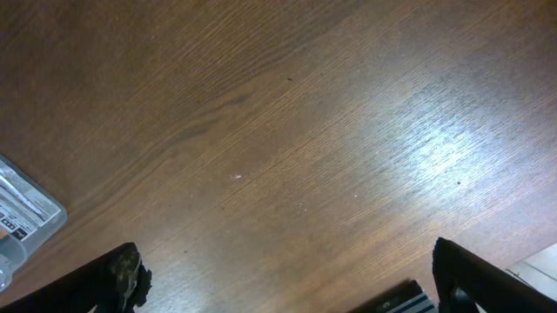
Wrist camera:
| the surface at (41, 256) z-depth | 0.340 metres |
| closest between the surface at (502, 105) and the surface at (121, 275) | the surface at (121, 275) |
| the surface at (359, 132) camera distance | 0.295 metres |
